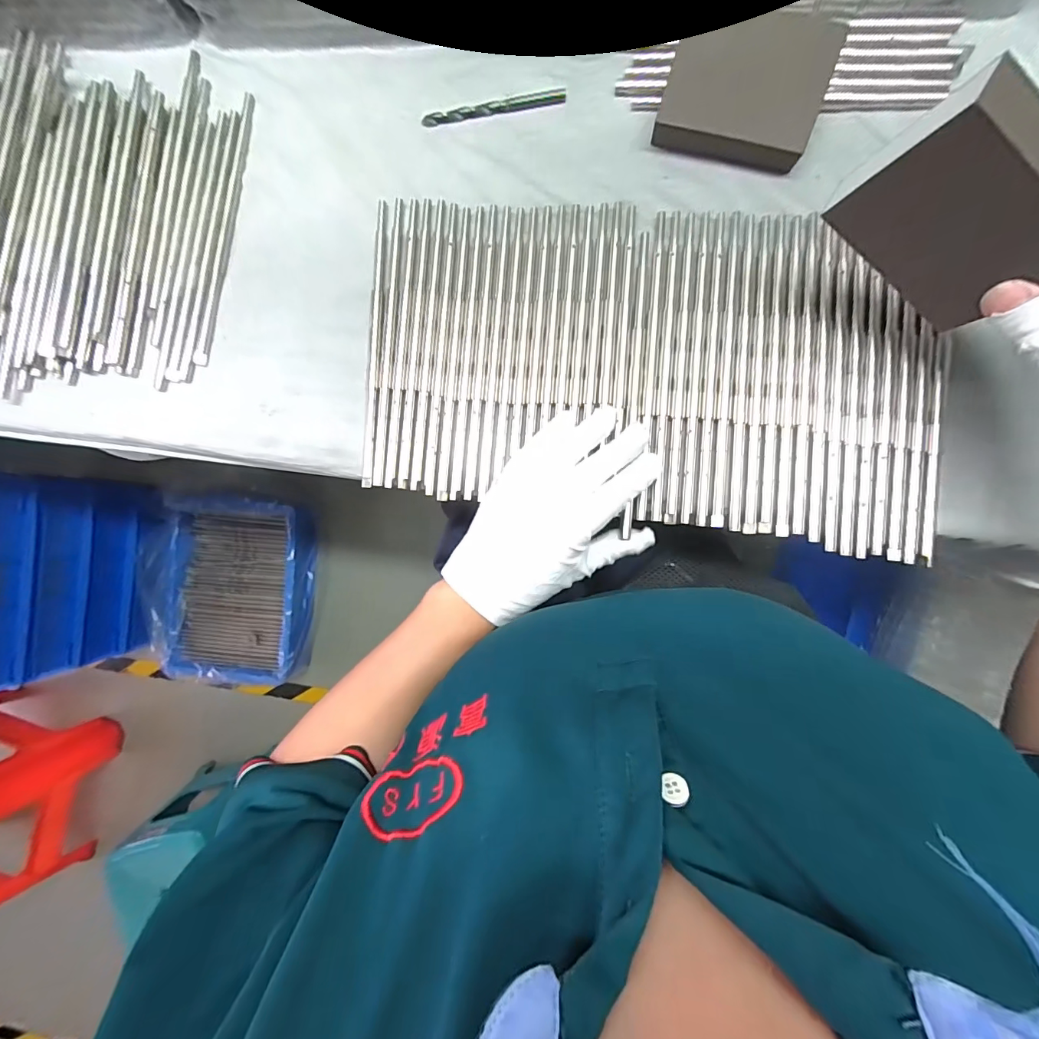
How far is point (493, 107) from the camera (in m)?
0.330
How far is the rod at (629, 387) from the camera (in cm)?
31.4
